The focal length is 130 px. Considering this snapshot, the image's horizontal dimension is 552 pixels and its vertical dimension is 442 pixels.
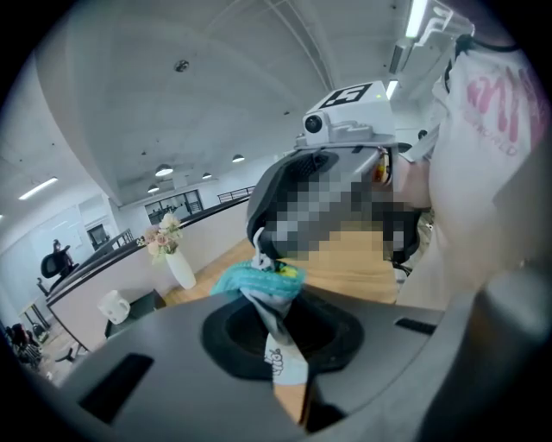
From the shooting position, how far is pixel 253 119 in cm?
355.5

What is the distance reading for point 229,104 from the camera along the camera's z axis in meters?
2.585

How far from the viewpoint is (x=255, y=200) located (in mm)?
94

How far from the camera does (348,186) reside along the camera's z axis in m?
0.075

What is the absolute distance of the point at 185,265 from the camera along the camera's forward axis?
1.495ft

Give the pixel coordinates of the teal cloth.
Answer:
(258, 278)

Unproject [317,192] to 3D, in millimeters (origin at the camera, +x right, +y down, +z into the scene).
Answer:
(25, -16, 75)

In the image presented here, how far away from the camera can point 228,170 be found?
5.459 m

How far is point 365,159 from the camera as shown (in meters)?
0.086

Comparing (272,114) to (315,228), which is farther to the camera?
(272,114)

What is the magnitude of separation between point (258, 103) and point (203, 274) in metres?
4.166

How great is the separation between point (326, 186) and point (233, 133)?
5.167 meters

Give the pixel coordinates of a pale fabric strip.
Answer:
(278, 337)

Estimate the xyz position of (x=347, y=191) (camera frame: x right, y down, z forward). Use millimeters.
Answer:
(46, -18, 76)

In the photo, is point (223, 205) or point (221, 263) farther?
point (223, 205)

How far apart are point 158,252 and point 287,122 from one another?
5328mm

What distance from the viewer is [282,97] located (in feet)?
9.282

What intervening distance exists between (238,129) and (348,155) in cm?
499.5

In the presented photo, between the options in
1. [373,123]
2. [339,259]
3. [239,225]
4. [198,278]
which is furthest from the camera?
[239,225]
